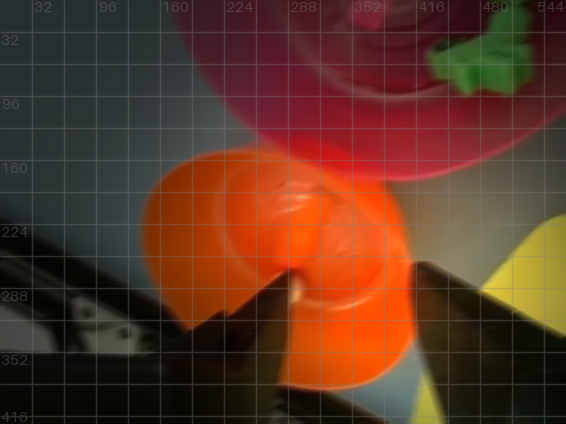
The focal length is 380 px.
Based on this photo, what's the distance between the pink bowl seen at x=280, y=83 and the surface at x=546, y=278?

approx 11.1 cm

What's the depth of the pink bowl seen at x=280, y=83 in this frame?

The pink bowl seen at x=280, y=83 sits about 13.9 cm away.

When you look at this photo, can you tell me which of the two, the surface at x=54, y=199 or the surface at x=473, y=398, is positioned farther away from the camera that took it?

My answer is the surface at x=54, y=199.

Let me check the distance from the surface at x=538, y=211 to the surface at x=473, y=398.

Roughly 10.4 cm.

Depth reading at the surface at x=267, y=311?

7.6 cm or so.

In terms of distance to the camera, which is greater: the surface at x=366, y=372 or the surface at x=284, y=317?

The surface at x=366, y=372, by depth.

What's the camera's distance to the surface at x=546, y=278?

11.6 cm.

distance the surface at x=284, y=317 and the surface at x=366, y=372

About 9.0 cm apart.

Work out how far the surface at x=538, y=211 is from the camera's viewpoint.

14.3 cm.

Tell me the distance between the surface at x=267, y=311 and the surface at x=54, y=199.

They're about 23.2 cm apart.

